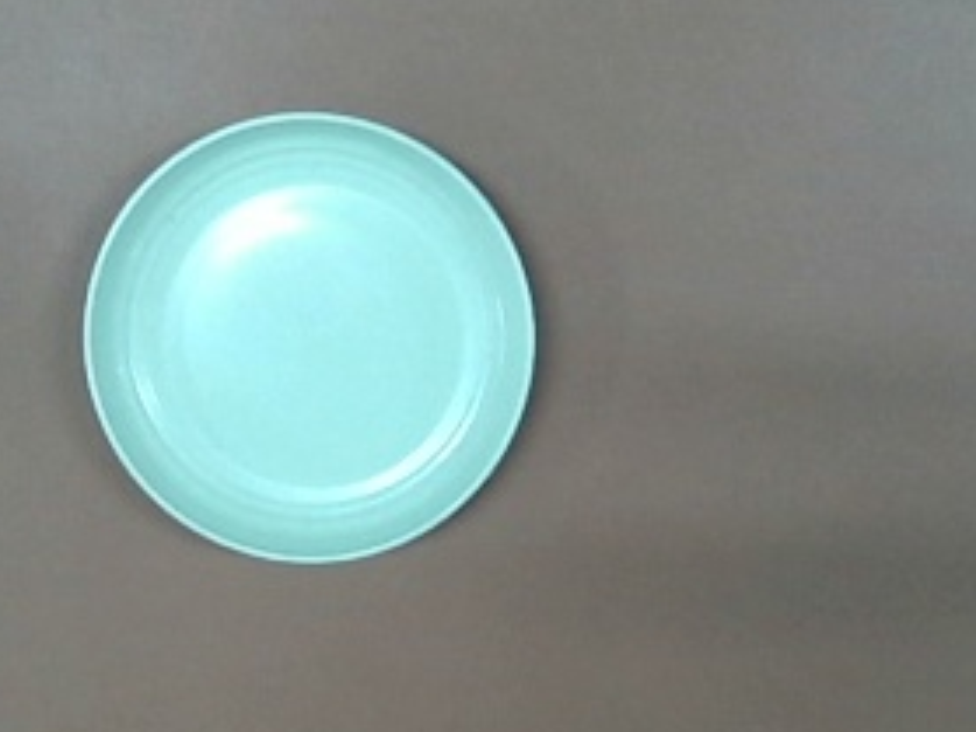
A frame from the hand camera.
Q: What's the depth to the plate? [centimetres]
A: The camera is 61.8 cm from the plate.
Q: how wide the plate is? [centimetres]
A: Roughly 20.0 cm.
